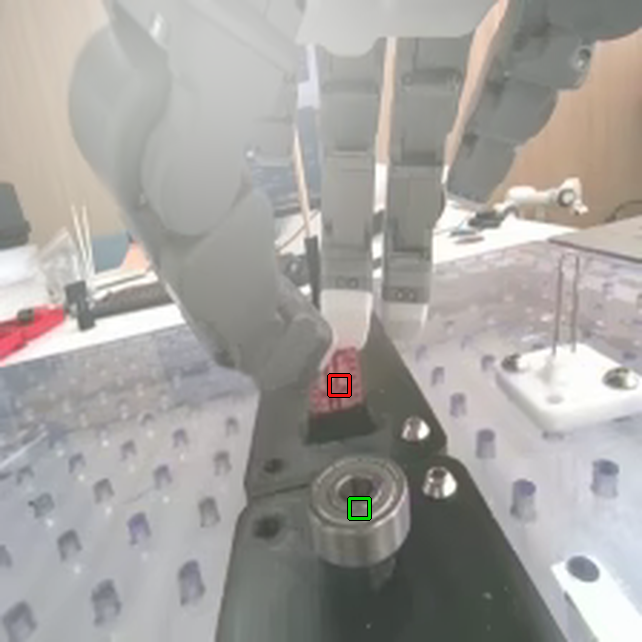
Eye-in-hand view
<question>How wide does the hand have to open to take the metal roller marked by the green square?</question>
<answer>0.022 m</answer>
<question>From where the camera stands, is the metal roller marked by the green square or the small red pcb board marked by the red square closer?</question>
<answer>the metal roller</answer>
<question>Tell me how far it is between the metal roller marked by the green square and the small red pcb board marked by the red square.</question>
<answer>0.063 m</answer>
